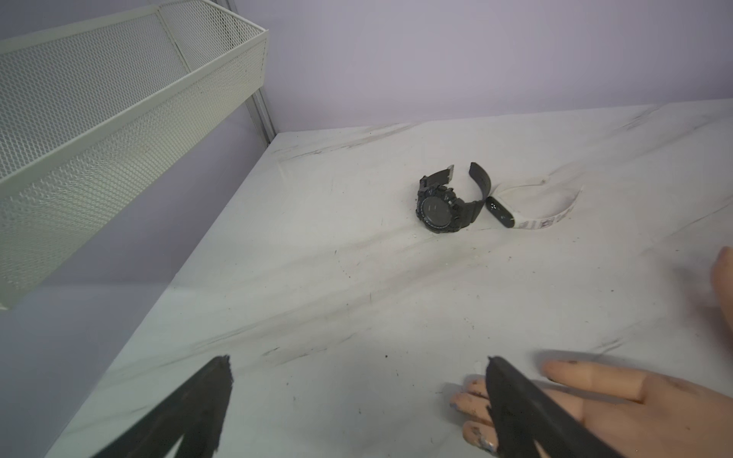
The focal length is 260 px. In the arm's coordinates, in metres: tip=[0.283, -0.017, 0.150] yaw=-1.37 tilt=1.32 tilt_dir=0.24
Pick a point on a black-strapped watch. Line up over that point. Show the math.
Black-strapped watch: pixel (446, 213)
Where the gripper would land: (383, 450)
Offset right in the picture: about 0.084 m
Offset up in the picture: about 0.183 m
Picture right, in the arm's axes = (cos(yaw), sin(yaw)) = (cos(-1.37), sin(-1.37)) = (0.199, -0.980)
Picture up, in the arm's axes = (-sin(yaw), cos(yaw)) = (0.980, 0.199)
Move = offset right * picture right + offset up * picture up = 0.084 * (0.199, -0.980) + 0.183 * (0.980, 0.199) = (0.196, -0.046) m
Goal = tip + move = (0.283, -0.017) + (0.196, -0.046) = (0.479, -0.063) m
Length of the move = sqrt(0.196^2 + (-0.046)^2) = 0.201 m
Lined up to begin with (within 0.02 m)? 0.201 >= 0.02, so no
